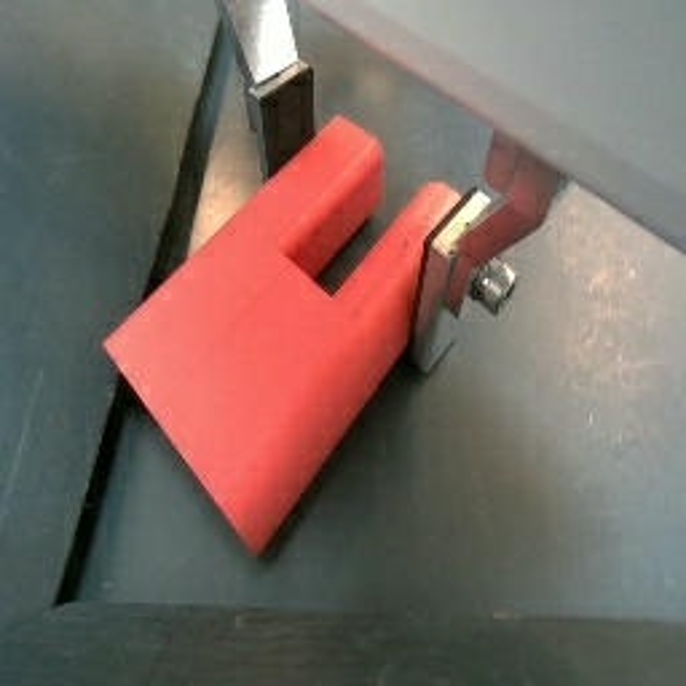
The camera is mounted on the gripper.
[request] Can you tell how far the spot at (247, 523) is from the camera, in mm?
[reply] 107 millimeters
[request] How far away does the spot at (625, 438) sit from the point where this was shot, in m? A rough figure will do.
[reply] 0.12 meters
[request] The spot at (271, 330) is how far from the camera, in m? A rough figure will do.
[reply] 0.12 meters
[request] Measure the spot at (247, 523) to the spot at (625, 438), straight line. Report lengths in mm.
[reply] 110 millimeters
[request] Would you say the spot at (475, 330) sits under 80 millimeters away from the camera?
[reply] No
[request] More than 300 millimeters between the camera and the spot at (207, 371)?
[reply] No
